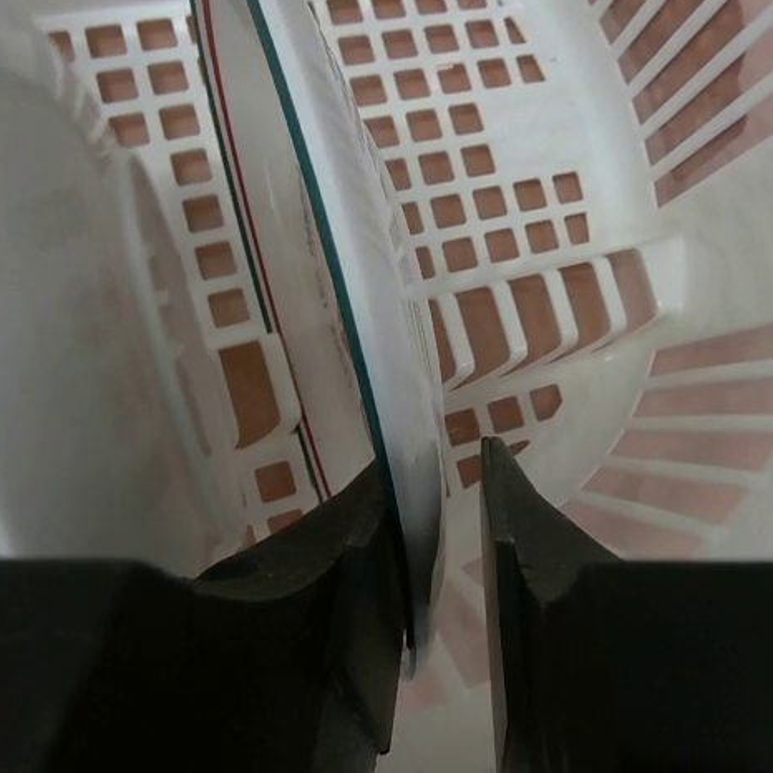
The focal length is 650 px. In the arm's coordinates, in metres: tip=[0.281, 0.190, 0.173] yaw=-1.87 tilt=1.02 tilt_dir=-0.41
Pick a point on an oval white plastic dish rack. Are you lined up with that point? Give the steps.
Oval white plastic dish rack: pixel (670, 184)
Going straight down, the gripper lands at: (404, 456)
Offset right in the picture ~ 0.119 m
Offset up in the picture ~ 0.126 m
Picture right, in the arm's axes = (cos(yaw), sin(yaw)) = (cos(-1.87), sin(-1.87)) = (-0.295, -0.956)
Picture up, in the arm's axes = (-sin(yaw), cos(yaw)) = (0.956, -0.295)
Move = offset right * picture right + offset up * picture up = 0.119 * (-0.295, -0.956) + 0.126 * (0.956, -0.295) = (0.085, -0.151) m
Target = tip + move = (0.281, 0.190) + (0.085, -0.151) = (0.366, 0.039) m
Distance to move = sqrt(0.085**2 + (-0.151)**2) = 0.173 m
Lined up (within 0.02 m)? 0.173 >= 0.02, so no
